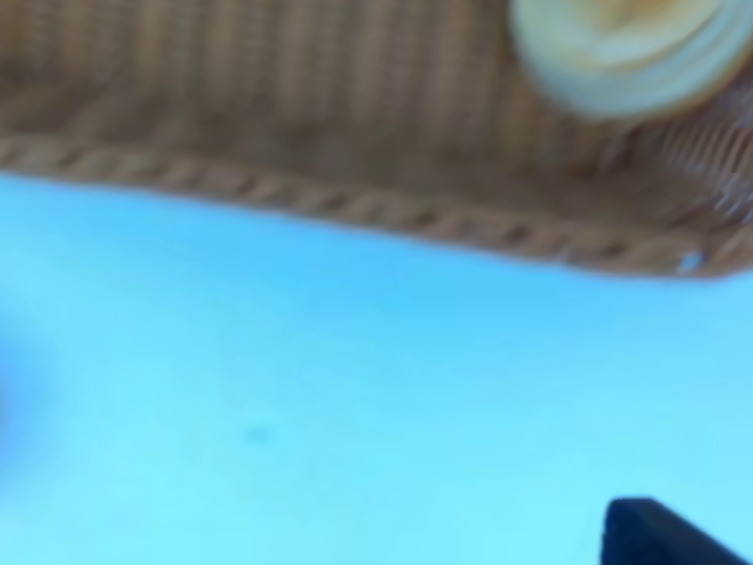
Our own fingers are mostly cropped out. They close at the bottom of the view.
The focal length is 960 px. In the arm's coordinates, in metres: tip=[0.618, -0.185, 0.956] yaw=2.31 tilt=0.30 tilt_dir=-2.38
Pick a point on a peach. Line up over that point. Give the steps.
Peach: pixel (638, 5)
Spot straight below the gripper: (268, 338)
Gap right in the picture ≈ 0.108 m
Gap up in the picture ≈ 0.105 m
Picture right, in the arm's axes = (cos(yaw), sin(yaw)) = (cos(2.31), sin(2.31)) = (-0.674, 0.739)
Picture up, in the arm's axes = (-sin(yaw), cos(yaw)) = (-0.739, -0.674)
Move = gap right · picture right + gap up · picture up = 0.108 · (-0.674, 0.739) + 0.105 · (-0.739, -0.674) = (-0.150, 0.009) m
New position = tip + move = (0.618, -0.185) + (-0.150, 0.009) = (0.468, -0.176) m
Distance to move = √((-0.150)² + 0.009²) = 0.150 m
Lined up already (within 0.02 m)? 0.150 ≥ 0.02, so no
